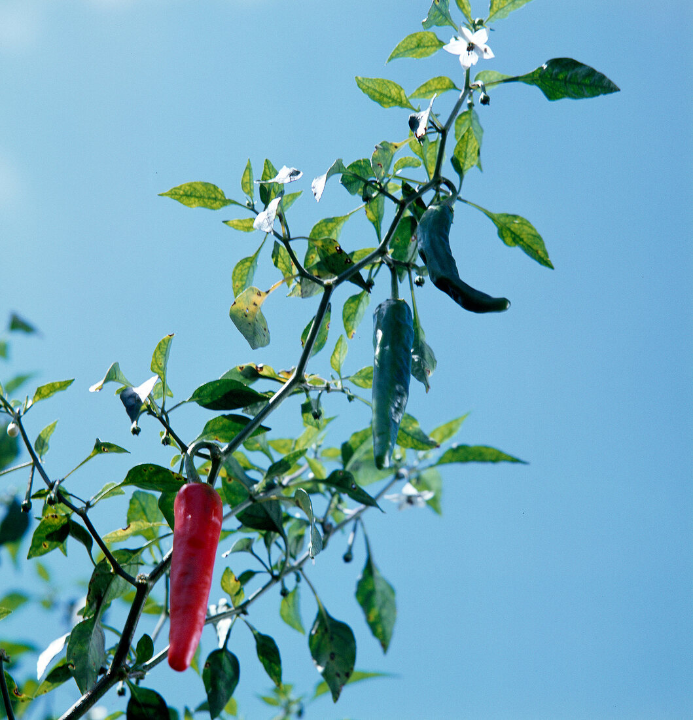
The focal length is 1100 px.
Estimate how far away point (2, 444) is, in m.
0.629
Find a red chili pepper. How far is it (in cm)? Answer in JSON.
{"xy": [192, 567], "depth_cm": 52.3}
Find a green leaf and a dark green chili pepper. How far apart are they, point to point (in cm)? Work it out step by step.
Green leaf: pixel (568, 80), depth ≈ 57.9 cm
Dark green chili pepper: pixel (390, 374), depth ≈ 53.8 cm
Difference across the image ≈ 18.0 cm
Depth difference = 57.9 - 53.8 = 4.1 cm
Straight-line distance = √(difference across the image² + depth difference²) = √(18.0² + 4.1²) = 18.5 cm
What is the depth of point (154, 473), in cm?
56.4
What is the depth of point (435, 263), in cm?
53.0
